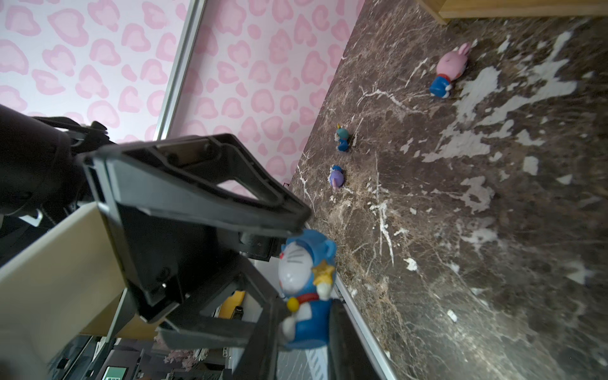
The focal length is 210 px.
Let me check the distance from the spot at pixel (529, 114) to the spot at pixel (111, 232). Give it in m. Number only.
0.303
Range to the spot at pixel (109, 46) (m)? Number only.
0.530
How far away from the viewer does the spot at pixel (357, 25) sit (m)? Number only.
0.593
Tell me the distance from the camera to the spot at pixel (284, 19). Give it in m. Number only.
0.606
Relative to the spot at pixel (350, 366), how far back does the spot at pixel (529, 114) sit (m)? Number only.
0.116
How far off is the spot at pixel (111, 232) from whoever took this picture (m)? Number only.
0.107
